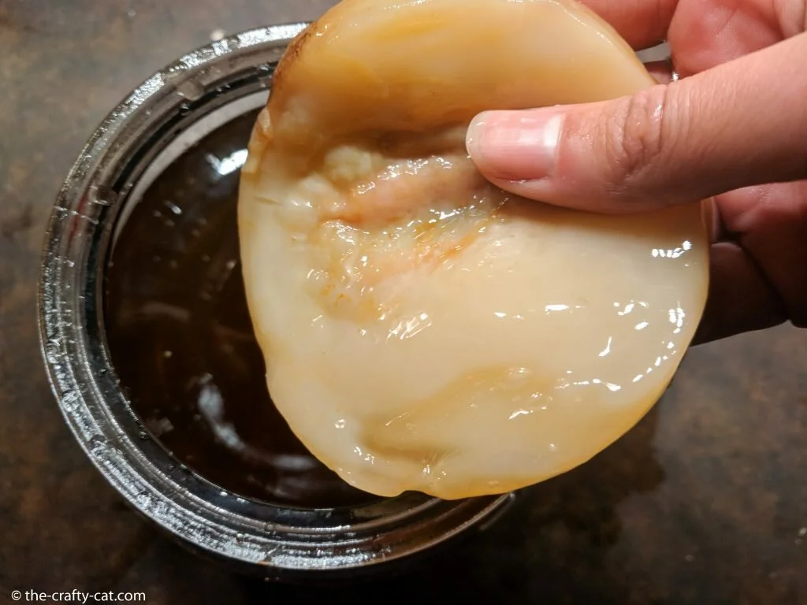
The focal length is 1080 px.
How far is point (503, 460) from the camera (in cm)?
20.7
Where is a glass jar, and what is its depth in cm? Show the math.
Location: (103, 362)
Edge pixels: (115, 108), (280, 576)
Size in the image = sqrt((280 - 115)^2 + (576 - 108)^2) = 496 px
True size ≈ 11.0 cm
Depth = focal length * true size / size in the image = 1080 * 11.0 / 496 = 24.0 cm
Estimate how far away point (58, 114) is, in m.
0.31
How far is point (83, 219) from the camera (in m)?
0.25
